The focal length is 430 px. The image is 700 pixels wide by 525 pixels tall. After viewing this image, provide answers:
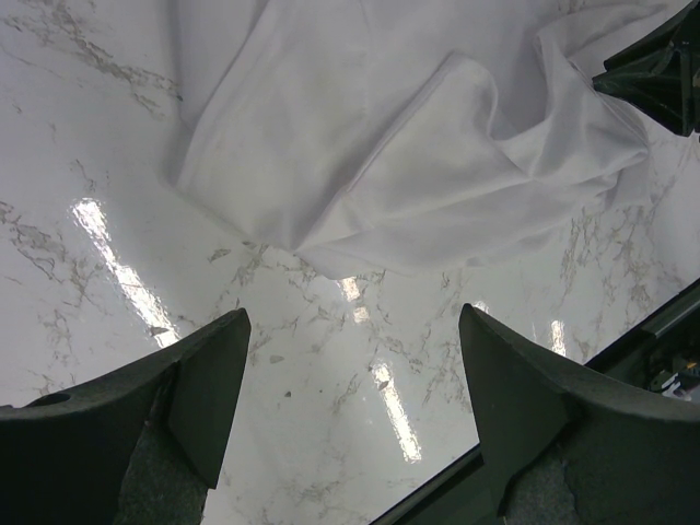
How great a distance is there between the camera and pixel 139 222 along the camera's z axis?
0.254 m

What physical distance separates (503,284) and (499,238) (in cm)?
7.3

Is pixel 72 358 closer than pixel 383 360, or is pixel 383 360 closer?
pixel 72 358

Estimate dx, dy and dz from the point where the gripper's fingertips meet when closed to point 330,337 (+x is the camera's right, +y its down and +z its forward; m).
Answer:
(-0.018, 0.039, 0.186)

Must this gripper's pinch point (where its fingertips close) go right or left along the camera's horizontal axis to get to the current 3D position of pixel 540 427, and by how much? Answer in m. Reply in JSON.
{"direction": "right", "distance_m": 0.038}

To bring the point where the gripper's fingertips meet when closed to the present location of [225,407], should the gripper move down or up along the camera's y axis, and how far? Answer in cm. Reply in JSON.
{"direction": "down", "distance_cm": 2.3}

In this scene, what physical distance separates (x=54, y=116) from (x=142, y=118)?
0.139 feet

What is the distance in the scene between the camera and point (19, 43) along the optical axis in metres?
0.210

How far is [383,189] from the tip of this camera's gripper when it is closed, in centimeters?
15.6

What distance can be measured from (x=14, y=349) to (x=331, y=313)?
0.198 m

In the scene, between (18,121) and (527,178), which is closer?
(18,121)

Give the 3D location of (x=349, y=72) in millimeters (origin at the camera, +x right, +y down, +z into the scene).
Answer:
(-5, -127, 284)

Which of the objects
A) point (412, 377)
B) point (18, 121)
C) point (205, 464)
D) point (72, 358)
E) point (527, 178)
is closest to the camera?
point (205, 464)

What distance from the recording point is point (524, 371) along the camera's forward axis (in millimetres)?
94

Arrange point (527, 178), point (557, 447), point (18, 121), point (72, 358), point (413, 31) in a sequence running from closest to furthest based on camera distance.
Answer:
point (557, 447) → point (18, 121) → point (72, 358) → point (413, 31) → point (527, 178)

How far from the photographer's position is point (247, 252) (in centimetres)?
28.8

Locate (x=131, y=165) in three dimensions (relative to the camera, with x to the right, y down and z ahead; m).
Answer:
(-0.129, -0.057, 0.244)

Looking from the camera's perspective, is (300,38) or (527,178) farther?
(527,178)

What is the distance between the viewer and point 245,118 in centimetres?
25.9

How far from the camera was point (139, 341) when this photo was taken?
27.3 centimetres

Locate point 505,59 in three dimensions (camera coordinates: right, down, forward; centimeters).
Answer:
(11.8, -16.1, 33.5)

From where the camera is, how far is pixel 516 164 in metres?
0.340

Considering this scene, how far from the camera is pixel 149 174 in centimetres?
25.0

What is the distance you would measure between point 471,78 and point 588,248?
24.0 cm

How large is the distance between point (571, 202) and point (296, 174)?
0.253 metres

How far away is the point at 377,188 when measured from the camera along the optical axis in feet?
0.938

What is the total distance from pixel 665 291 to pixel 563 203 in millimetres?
272
